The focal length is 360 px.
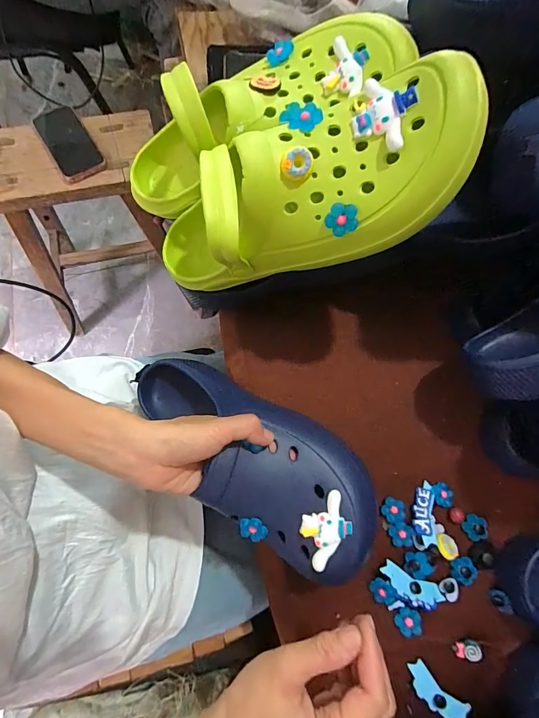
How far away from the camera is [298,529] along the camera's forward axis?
1.036 ft

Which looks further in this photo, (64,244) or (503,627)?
(64,244)

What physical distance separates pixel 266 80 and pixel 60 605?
1.771 ft

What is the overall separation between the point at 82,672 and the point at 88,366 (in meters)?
0.350

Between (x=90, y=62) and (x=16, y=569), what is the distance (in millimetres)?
1766

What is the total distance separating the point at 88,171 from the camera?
2.046 ft

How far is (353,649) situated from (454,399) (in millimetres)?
293

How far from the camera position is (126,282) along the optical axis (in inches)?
45.60

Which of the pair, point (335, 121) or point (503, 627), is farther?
point (503, 627)

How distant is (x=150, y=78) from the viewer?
1.402 metres

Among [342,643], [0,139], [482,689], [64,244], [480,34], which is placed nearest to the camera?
[342,643]

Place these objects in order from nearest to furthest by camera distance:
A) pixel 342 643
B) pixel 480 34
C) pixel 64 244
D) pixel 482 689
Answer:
pixel 342 643 → pixel 480 34 → pixel 482 689 → pixel 64 244

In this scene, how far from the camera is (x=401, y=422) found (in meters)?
0.444

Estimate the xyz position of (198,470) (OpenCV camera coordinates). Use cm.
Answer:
(-6.2, 9.6, 31.2)

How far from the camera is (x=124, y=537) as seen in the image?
1.321 ft

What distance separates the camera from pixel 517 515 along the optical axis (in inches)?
16.72

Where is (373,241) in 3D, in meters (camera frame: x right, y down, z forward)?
(0.080, -0.092, 0.290)

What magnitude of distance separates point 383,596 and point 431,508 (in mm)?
102

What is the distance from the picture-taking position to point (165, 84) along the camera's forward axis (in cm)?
30.1

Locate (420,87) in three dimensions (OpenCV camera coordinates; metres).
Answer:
(0.100, -0.181, 0.249)

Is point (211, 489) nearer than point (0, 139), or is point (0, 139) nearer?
point (211, 489)

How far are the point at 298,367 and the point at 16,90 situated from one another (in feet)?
5.608

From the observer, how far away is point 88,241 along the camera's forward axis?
1193mm
